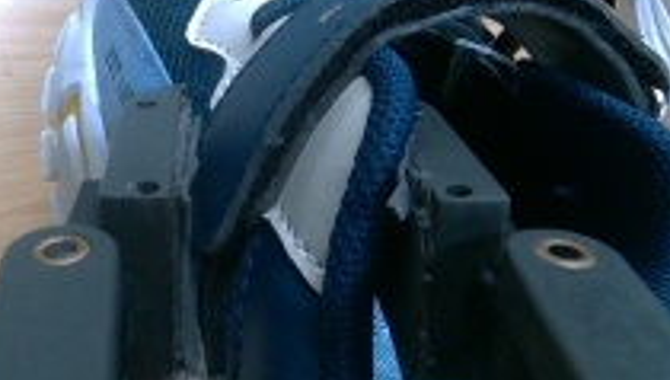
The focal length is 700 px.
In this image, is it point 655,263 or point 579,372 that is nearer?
point 579,372

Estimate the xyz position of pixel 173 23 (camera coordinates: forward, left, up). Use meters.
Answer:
(0.136, 0.033, 0.034)

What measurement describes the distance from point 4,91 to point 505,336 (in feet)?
0.749

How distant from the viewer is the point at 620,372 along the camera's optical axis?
0.062 metres

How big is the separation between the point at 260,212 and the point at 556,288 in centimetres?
3.4

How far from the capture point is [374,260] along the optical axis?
0.290ft

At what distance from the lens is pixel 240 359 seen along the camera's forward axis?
89 mm

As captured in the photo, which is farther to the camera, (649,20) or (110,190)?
(649,20)

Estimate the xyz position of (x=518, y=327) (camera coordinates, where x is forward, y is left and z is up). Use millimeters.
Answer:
(74, -18, -14)

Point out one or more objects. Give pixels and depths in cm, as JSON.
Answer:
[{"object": "square black pad block", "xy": [145, 205], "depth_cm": 8.0}]

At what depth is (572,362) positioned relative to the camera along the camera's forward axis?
63 millimetres

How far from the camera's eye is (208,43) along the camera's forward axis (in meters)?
0.129

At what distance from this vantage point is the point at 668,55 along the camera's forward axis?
360mm

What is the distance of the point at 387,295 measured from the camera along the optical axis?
93 millimetres

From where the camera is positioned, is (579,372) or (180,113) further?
(180,113)

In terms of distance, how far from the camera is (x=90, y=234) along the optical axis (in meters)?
0.075

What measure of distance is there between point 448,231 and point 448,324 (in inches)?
0.46
